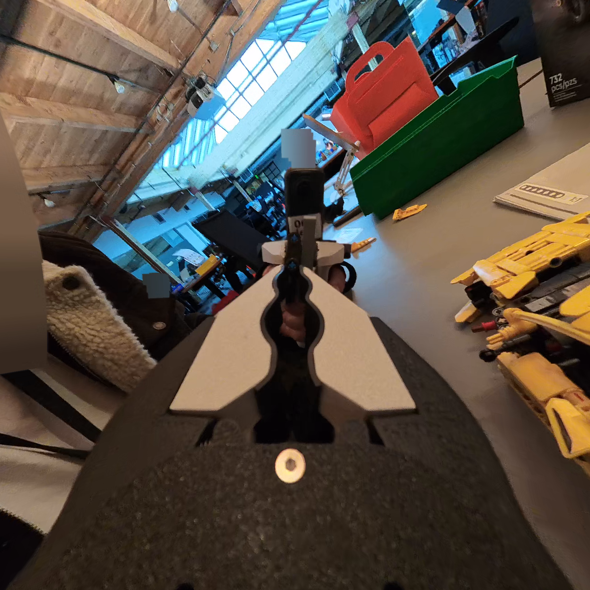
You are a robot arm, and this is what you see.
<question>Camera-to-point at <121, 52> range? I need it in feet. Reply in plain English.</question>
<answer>The point at <121, 52> appears at a camera distance of 10.7 ft.</answer>
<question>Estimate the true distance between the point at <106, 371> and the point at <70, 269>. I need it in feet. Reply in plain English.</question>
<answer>The direct distance between the point at <106, 371> and the point at <70, 269> works out to 0.4 ft.</answer>
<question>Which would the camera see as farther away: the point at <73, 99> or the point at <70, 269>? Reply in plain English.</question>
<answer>Looking at the point at <73, 99> and the point at <70, 269>, the one further back is the point at <73, 99>.</answer>
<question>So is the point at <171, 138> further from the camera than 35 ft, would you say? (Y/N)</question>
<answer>N.</answer>
